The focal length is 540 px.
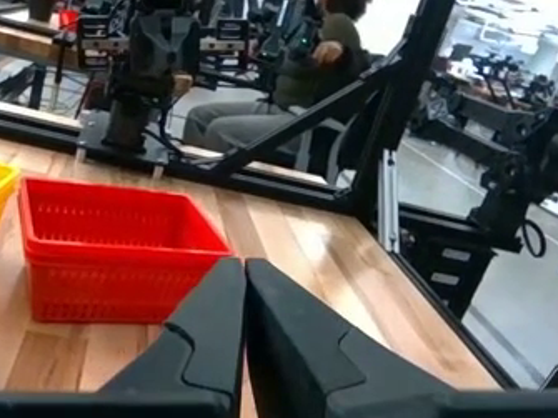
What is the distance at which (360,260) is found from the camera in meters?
0.69

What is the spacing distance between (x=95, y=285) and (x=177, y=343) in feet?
1.10

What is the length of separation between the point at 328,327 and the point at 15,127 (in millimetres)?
730

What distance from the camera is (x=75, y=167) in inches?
26.52

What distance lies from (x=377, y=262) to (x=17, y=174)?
0.45 metres

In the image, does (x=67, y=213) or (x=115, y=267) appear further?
(x=67, y=213)

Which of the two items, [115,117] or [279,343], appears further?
[115,117]

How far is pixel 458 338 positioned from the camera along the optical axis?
57.9 centimetres

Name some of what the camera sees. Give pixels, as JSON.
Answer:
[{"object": "red basket", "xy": [110, 243]}]

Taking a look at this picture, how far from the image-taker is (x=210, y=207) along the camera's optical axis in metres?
0.70

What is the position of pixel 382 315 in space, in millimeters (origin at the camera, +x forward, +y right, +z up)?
(574, 102, -108)

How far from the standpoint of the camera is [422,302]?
2.095 feet

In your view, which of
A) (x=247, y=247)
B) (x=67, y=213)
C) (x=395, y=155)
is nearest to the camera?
(x=67, y=213)

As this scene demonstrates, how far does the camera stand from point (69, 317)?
38.7cm

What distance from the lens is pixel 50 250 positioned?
35.2 centimetres

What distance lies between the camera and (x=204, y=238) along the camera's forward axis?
451mm

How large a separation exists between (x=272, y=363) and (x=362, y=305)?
51.3 centimetres

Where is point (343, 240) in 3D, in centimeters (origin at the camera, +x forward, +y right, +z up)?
(74.3, 8.3, -4.2)
